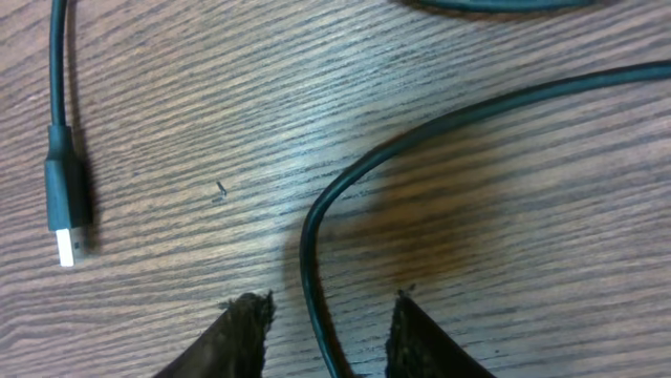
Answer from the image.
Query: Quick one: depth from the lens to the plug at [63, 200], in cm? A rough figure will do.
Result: Its depth is about 12 cm.
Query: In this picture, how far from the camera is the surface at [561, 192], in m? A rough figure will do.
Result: The camera is 0.10 m from the surface at [561, 192].
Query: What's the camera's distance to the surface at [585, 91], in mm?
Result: Maybe 95 mm.
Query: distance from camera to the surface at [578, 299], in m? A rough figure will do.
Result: That's 0.10 m.
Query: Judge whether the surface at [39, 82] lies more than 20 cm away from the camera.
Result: No
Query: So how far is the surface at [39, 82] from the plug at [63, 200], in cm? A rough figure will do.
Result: Roughly 5 cm in a straight line.
